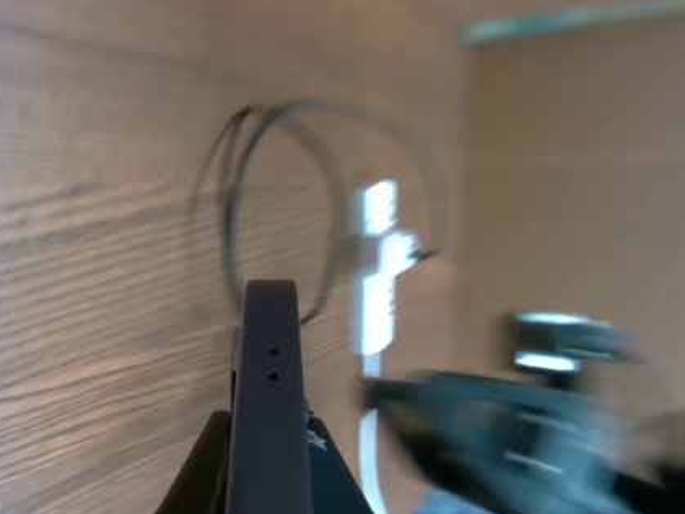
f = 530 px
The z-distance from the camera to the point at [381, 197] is 64.7 centimetres.
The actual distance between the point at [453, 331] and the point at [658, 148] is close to 43.0 centimetres.
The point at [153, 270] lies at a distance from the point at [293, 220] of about 18.5 centimetres.
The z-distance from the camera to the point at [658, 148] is 83.9 centimetres.
